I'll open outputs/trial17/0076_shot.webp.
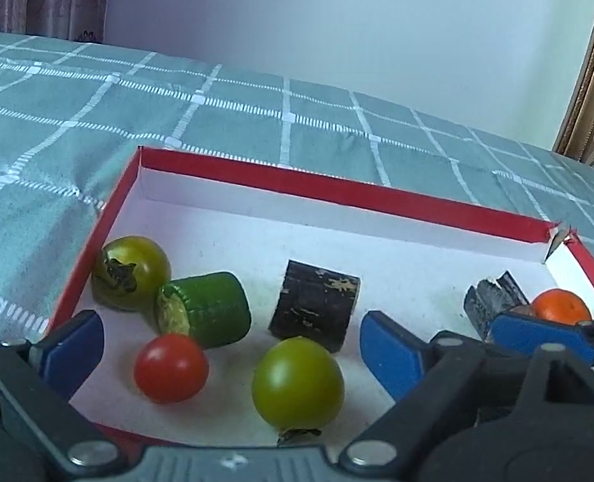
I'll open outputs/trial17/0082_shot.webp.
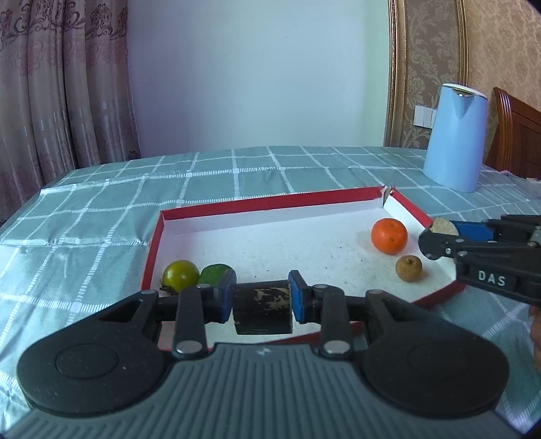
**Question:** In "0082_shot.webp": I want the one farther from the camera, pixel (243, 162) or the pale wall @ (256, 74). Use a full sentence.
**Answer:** When pixel (243, 162) and the pale wall @ (256, 74) are compared by camera distance, the farther is the pale wall @ (256, 74).

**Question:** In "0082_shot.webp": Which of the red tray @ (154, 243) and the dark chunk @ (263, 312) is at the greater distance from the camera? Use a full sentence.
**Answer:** Between the red tray @ (154, 243) and the dark chunk @ (263, 312), the more distant from the lens is the red tray.

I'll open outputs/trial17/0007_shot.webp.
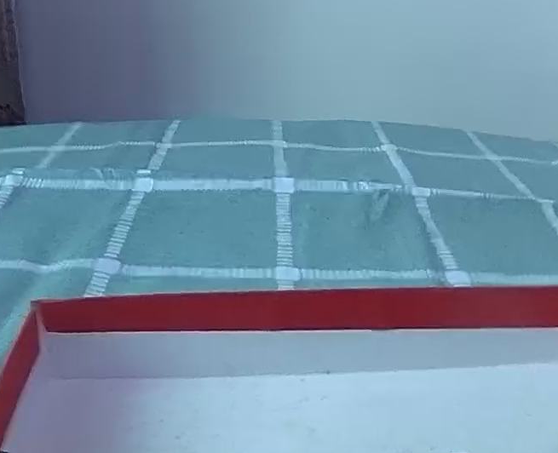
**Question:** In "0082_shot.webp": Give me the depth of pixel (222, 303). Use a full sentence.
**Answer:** From the lens, pixel (222, 303) is about 10.0 cm away.

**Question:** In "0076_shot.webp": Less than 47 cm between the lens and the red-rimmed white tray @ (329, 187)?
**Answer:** Yes

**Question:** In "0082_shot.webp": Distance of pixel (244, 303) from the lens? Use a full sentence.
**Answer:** Along the camera's viewing axis, pixel (244, 303) is 12.6 cm out.

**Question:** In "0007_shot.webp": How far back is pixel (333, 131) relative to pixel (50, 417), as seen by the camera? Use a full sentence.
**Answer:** The range offset of pixel (333, 131) beyond pixel (50, 417) is 34.1 cm.

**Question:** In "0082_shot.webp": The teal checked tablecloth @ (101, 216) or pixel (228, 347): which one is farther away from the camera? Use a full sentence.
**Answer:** For the teal checked tablecloth @ (101, 216) versus pixel (228, 347), the deeper object is the teal checked tablecloth @ (101, 216).

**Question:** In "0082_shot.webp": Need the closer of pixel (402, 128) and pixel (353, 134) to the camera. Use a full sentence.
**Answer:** Of pixel (402, 128) and pixel (353, 134), the one in front from the camera's view is pixel (402, 128).

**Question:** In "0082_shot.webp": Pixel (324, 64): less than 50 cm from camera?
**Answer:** No

